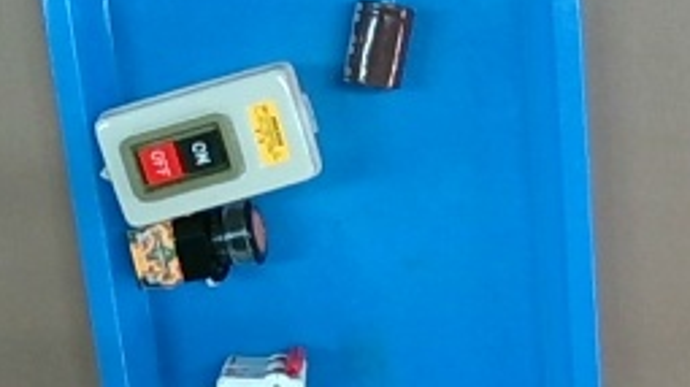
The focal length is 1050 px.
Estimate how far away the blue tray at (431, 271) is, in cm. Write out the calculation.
True size: about 26.1 cm
Opposite edges: (79, 236), (588, 190)
Apparent size = sqrt((588 - 79)^2 + (236 - 190)^2) = 511 px
Depth = focal length * true size / apparent size = 1050 * 26.1 / 511 = 53.6 cm
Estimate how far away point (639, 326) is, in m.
0.58
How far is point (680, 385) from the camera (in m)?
0.59
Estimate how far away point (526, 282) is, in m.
0.58
